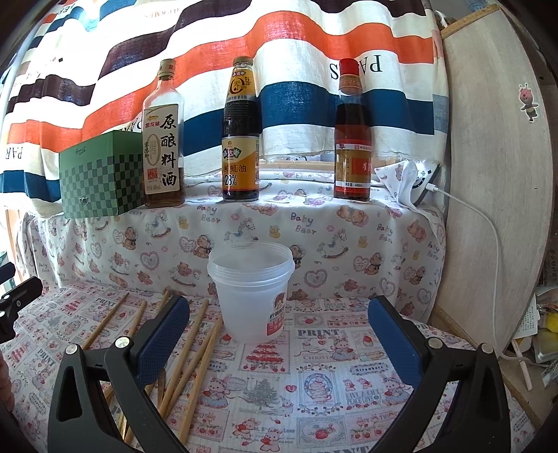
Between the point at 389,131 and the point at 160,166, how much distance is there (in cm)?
35.9

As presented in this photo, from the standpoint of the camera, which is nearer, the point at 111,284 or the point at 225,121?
the point at 225,121

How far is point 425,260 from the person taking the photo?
314mm

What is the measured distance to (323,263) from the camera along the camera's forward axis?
311 millimetres

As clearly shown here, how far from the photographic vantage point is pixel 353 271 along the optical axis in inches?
12.44

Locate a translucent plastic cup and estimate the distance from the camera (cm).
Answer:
[251, 289], 20.2 cm

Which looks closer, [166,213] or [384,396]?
[384,396]

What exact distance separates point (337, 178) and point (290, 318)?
0.746 feet

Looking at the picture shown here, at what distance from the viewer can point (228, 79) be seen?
0.942 ft

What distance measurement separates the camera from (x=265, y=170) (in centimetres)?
40.8

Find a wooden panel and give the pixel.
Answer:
(488, 174)

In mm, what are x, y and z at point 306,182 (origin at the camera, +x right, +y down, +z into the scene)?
(51, -99, 392)

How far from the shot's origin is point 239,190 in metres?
0.31

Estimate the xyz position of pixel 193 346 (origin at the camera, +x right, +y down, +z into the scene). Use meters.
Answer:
(-0.104, 0.134, 0.218)

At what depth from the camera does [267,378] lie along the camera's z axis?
182mm

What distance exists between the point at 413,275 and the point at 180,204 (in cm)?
41.2

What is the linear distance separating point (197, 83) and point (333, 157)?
314 mm

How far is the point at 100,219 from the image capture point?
0.917 feet

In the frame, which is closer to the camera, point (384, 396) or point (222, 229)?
point (384, 396)
